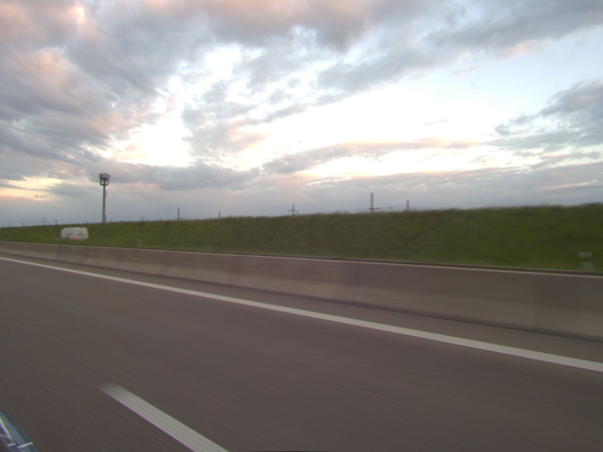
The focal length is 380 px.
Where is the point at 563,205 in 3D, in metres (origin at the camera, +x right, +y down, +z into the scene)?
(18.85, -1.42, 27.44)

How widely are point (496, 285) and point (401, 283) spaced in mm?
1545

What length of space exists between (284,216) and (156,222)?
102 feet

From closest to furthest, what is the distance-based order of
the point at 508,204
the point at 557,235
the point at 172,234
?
the point at 557,235 < the point at 508,204 < the point at 172,234

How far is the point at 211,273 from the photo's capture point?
1049 centimetres

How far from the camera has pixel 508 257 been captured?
24842mm

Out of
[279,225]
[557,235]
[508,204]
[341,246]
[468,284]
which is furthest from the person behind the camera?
[279,225]

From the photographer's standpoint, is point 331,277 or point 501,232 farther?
point 501,232

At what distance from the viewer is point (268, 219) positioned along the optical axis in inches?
1827

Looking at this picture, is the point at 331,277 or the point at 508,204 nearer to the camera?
the point at 331,277

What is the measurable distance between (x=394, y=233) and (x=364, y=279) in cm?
2597

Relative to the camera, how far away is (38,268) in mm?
15939

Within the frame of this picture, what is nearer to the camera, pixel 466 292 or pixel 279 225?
pixel 466 292

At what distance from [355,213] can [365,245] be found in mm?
7864

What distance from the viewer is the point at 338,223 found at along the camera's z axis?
38.1 m

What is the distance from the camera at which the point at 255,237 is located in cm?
4295

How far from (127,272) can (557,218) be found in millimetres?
27206

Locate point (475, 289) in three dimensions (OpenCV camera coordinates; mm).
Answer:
(2772, 986, 6053)

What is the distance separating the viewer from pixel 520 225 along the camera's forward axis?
27055mm

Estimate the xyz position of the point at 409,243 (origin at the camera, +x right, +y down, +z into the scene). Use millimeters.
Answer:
(8593, 1403, 30334)

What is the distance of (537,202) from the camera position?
28741mm

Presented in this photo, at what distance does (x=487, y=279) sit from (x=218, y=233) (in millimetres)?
44588

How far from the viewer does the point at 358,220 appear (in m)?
37.4
